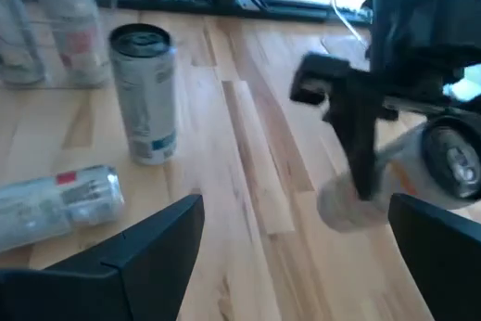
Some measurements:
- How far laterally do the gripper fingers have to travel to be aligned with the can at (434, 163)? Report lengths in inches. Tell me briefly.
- Best guess: 3.3 inches right.
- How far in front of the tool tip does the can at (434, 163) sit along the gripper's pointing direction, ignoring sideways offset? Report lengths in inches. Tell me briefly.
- About 2.7 inches, forward only.
